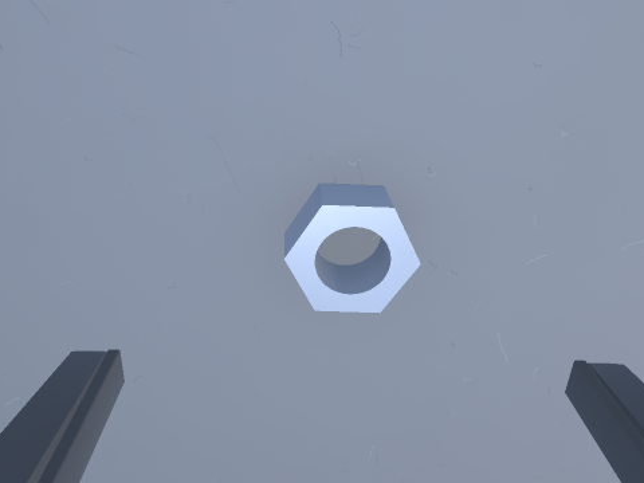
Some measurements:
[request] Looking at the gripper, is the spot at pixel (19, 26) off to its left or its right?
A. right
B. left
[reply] B
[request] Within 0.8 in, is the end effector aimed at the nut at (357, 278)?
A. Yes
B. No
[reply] A
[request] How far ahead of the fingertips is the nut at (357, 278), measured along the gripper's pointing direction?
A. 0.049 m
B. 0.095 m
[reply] A
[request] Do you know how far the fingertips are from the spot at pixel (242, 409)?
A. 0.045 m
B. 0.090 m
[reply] B
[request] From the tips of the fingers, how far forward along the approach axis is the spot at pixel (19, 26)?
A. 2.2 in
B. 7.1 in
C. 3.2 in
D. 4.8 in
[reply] A
